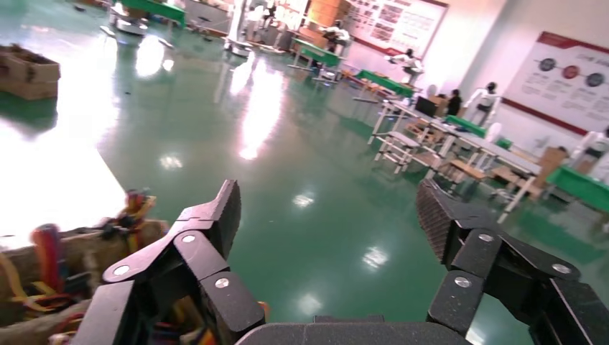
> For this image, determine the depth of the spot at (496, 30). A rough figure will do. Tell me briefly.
Looks like 4.7 meters.
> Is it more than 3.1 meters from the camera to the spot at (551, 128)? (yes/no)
yes
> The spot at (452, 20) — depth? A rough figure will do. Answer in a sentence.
Its depth is about 4.9 meters.
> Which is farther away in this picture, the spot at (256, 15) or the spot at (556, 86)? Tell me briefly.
Probably the spot at (256, 15).
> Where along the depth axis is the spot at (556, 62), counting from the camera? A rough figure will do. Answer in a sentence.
It's about 4.4 meters away.
